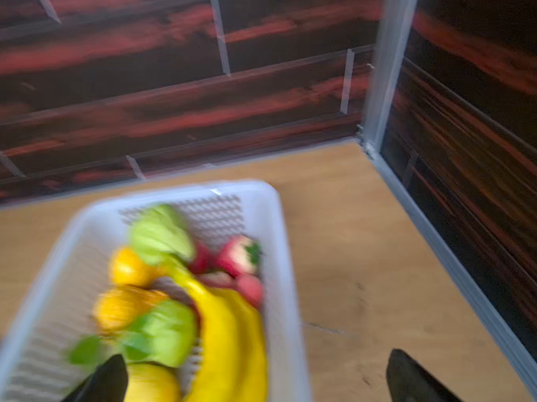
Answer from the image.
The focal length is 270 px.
Do you need to move left to be aligned with the bananas seen at (228, 349)?
yes
